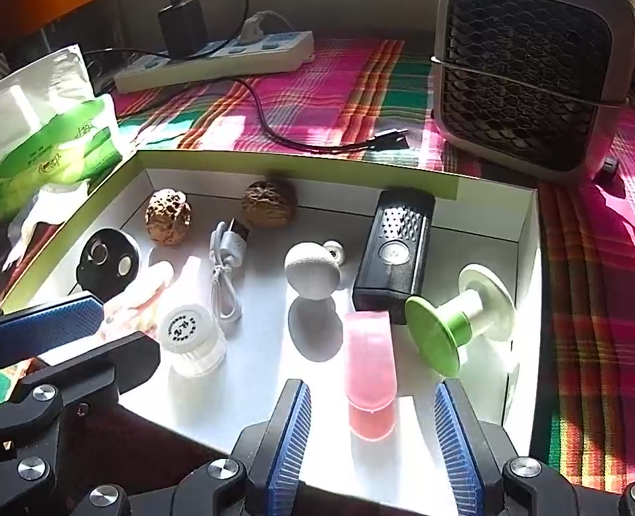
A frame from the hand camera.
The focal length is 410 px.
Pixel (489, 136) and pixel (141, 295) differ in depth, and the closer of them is pixel (141, 295).
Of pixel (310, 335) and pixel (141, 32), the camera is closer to pixel (310, 335).
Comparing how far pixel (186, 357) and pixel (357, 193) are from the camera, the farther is pixel (357, 193).
